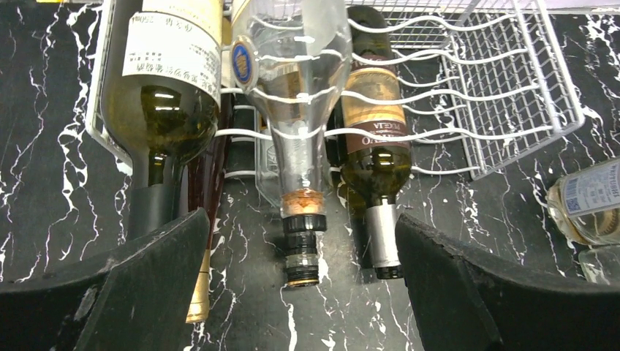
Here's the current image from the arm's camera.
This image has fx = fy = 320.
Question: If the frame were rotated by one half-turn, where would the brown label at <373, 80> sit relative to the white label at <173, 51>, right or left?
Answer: left

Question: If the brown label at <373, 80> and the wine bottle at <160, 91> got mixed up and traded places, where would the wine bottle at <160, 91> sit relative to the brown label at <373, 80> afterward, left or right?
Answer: right

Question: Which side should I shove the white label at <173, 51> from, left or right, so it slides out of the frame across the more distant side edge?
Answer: left

